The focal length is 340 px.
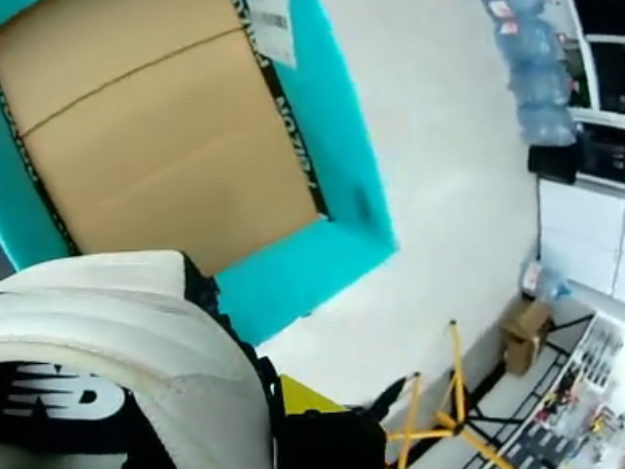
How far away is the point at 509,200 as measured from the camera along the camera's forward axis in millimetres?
2072

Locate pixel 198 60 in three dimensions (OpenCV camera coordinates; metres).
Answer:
(-0.116, -0.192, 0.322)

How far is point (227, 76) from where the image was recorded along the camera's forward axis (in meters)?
0.342

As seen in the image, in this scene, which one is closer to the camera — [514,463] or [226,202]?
[226,202]

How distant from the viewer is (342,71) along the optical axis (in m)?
0.247

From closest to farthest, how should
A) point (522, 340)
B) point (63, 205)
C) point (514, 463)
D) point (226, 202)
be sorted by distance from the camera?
point (63, 205), point (226, 202), point (514, 463), point (522, 340)

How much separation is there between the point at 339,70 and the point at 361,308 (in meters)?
1.450

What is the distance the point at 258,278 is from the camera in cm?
35.5

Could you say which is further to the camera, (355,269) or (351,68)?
(351,68)

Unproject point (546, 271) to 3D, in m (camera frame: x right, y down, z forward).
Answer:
(1.965, 0.262, 2.334)

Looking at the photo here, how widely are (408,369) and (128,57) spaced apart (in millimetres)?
2088

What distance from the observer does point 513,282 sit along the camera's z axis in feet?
7.754

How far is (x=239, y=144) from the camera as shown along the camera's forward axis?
36.8cm

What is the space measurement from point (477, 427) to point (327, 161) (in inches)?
110.66

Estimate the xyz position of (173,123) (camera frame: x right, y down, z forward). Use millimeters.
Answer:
(-143, -120, 326)

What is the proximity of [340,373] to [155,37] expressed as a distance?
5.479ft

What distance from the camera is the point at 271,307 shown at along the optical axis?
0.991 ft

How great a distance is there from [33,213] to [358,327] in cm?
155.2

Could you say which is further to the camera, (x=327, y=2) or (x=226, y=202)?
(x=327, y=2)

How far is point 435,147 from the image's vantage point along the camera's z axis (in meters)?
1.600

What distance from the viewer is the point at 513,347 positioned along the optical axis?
2.407 m

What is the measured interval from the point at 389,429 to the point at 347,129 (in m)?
2.293

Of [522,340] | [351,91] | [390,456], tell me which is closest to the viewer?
[351,91]
